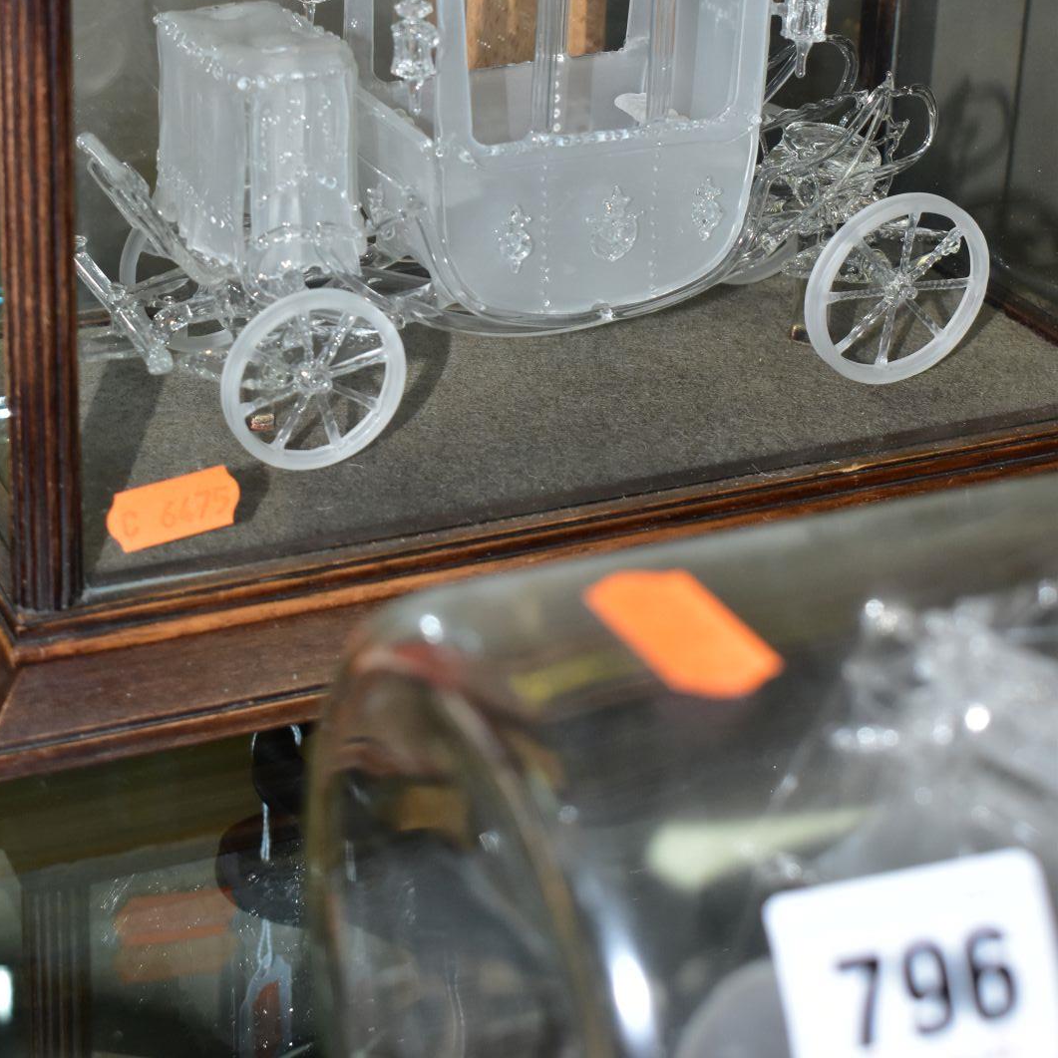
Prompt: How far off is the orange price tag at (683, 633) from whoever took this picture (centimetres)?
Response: The orange price tag at (683, 633) sits about 45.1cm away.

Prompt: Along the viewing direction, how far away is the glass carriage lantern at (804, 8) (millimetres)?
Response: It's about 664mm away.

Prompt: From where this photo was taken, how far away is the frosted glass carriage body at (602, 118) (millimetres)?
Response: 658mm from the camera.

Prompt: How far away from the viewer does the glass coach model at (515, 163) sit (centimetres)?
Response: Close to 64.0cm.

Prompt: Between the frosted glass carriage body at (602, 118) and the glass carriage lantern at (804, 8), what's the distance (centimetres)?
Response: About 4.8cm.

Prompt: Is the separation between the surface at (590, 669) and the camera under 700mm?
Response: Yes

